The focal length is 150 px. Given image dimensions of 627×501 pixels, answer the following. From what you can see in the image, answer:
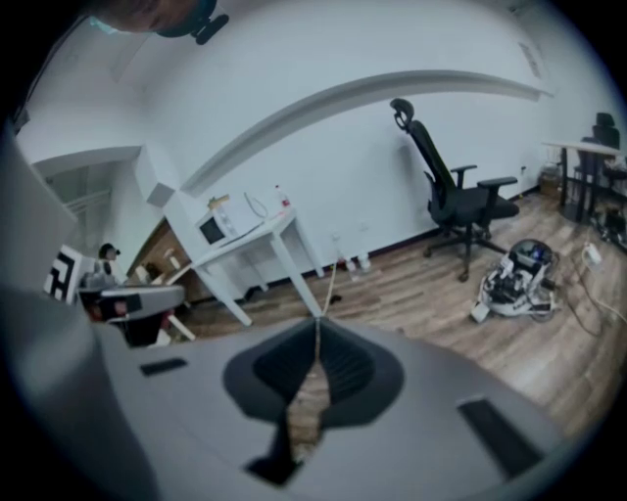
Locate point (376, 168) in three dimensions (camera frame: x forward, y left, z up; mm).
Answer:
(1059, -480, 631)

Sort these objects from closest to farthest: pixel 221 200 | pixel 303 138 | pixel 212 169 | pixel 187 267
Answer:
pixel 221 200, pixel 303 138, pixel 212 169, pixel 187 267

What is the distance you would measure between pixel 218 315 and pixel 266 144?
6.661 feet

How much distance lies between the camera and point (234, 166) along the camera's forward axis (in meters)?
1.127

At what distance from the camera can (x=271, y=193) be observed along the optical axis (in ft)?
3.980

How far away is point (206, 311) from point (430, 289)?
273.9 cm

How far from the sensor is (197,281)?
190.8 centimetres

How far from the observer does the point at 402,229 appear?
1.267m

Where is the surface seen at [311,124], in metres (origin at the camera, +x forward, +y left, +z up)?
(0.949, 0.047, 0.950)

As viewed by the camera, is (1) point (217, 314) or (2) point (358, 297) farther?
(1) point (217, 314)

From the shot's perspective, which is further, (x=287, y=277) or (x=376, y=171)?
(x=287, y=277)

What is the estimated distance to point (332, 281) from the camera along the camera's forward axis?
4.506 feet

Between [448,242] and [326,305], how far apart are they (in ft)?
3.627

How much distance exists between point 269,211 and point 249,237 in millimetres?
548

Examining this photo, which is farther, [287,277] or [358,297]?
[287,277]

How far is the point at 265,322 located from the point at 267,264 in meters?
0.617

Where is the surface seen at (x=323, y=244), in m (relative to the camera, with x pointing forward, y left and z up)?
(1.408, -0.065, 0.027)

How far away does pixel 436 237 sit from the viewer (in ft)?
4.043

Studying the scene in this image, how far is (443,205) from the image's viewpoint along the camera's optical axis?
739 millimetres

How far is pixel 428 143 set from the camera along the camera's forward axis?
54.7 centimetres

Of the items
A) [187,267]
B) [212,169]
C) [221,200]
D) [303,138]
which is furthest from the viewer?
[187,267]

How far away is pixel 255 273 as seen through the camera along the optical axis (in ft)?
5.403

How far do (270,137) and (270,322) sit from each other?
157.8 cm
